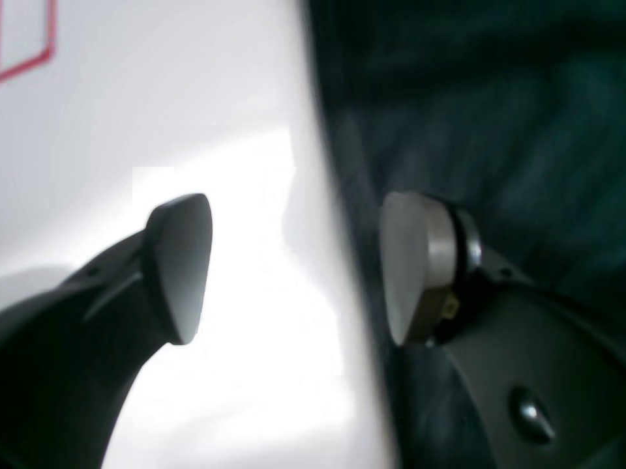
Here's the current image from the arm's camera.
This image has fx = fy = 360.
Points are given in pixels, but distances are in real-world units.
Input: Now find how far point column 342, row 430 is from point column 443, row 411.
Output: 5.3cm.
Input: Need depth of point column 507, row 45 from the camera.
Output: 17.4cm.
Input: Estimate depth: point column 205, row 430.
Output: 21.5cm.
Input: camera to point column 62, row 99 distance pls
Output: 29.0cm.
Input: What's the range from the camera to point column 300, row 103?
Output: 21.0cm.
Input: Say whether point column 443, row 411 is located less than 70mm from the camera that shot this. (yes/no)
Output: No.
